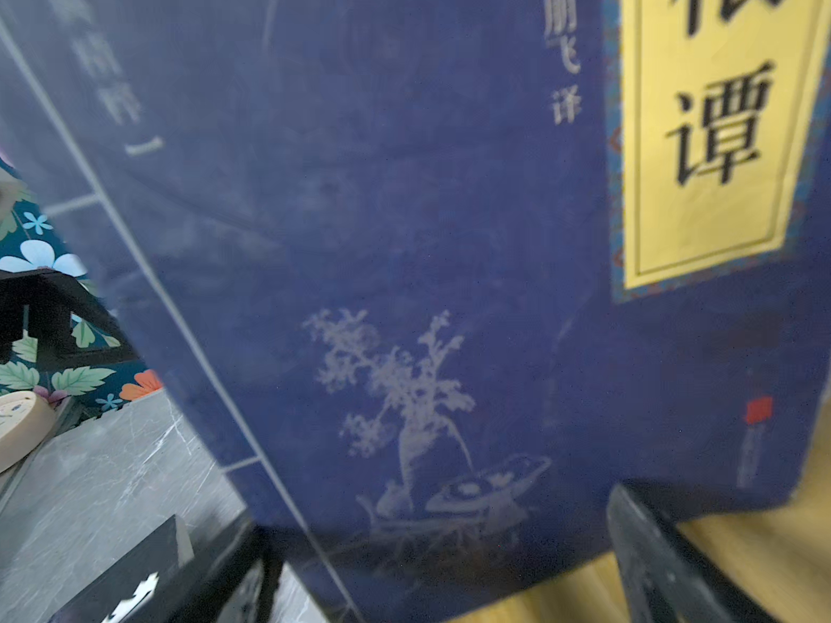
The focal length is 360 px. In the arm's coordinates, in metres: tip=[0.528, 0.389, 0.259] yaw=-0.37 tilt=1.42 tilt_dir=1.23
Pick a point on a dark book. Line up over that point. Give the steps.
Dark book: pixel (100, 606)
Going straight down, the gripper lands at: (440, 502)
Gap right in the image ≈ -0.316 m
Gap up in the image ≈ 0.055 m (measured parallel to the ground, though from here the point appears below the landing spot)
Image right, in the arm's axes = (cos(yaw), sin(yaw)) = (cos(-0.37), sin(-0.37)) = (0.932, -0.362)
Image up, in the arm's axes = (-sin(yaw), cos(yaw)) = (0.362, 0.932)
Move = gap right × image right + gap up × image up = -0.316 × (0.932, -0.362) + 0.055 × (0.362, 0.932) = (-0.275, 0.166) m
New position = tip + move = (0.528, 0.389) + (-0.275, 0.166) = (0.253, 0.555) m
Length of the move = √((-0.275)² + 0.166²) = 0.321 m
Already lined up (within 0.02 m)? 0.321 ≥ 0.02, so no
